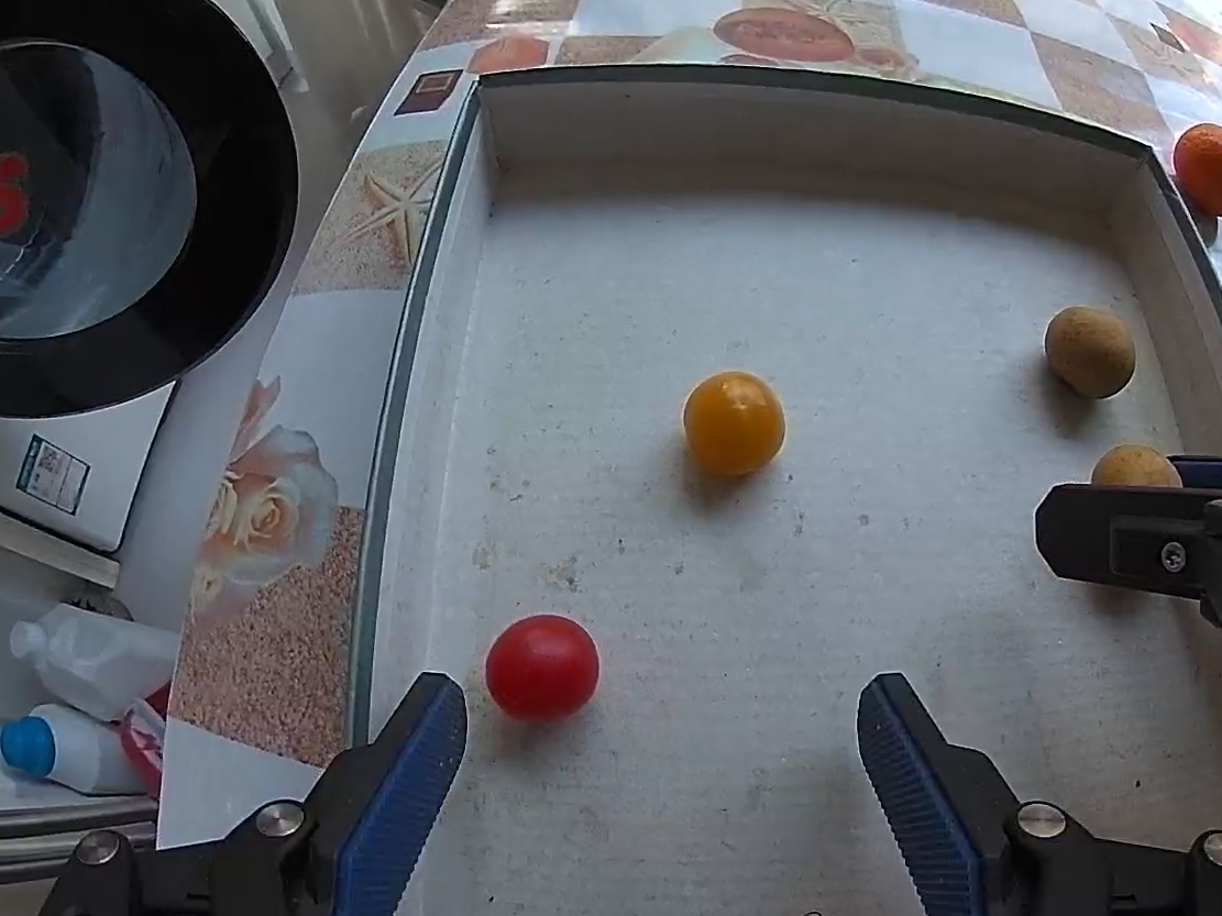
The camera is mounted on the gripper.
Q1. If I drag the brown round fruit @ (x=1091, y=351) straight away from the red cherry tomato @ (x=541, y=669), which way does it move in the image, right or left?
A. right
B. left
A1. A

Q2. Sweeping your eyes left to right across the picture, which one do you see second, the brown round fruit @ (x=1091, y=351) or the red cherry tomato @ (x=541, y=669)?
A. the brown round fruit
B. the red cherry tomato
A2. A

